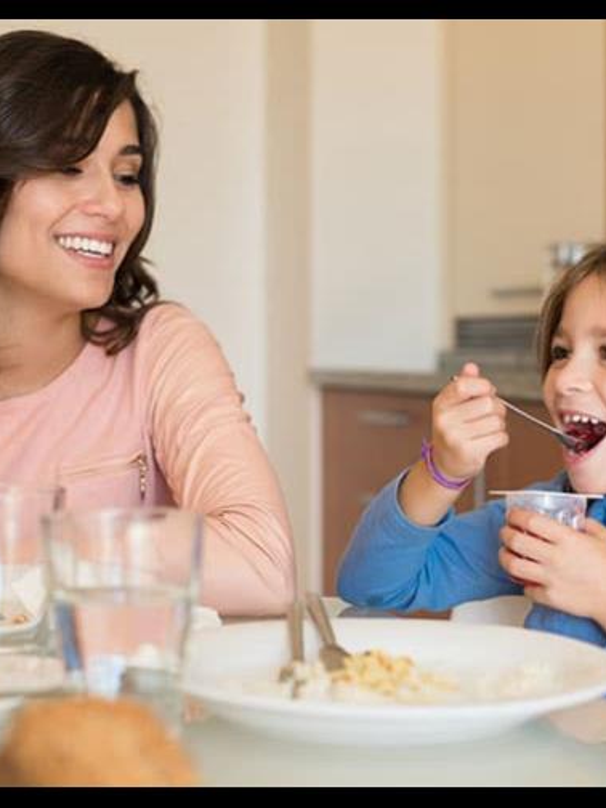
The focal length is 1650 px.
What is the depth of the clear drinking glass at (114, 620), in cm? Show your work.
Endpoints: (173, 509), (173, 732)
True span ≈ 10.4 cm
Apparent span = 732 - 509 = 223 px
Depth = focal length · true span / apparent span = 1650 · 10.4 / 223 = 77.0 cm
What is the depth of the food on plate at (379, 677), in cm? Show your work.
Endpoints: (249, 677), (552, 689)
True span ≈ 15.9 cm
Apparent span = √((552 - 249)² + (689 - 677)²) = 303 px
Depth = focal length · true span / apparent span = 1650 · 15.9 / 303 = 86.6 cm
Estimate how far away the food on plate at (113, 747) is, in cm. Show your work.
Endpoints: (3, 750), (187, 751)
True span ≈ 7.2 cm
Apparent span = √((187 - 3)² + (751 - 750)²) = 184 px
Depth = focal length · true span / apparent span = 1650 · 7.2 / 184 = 64.6 cm
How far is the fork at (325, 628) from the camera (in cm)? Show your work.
Endpoints: (306, 594), (340, 670)
True span ≈ 4.8 cm
Apparent span = √((340 - 306)² + (670 - 594)²) = 83 px
Depth = focal length · true span / apparent span = 1650 · 4.8 / 83 = 95.4 cm
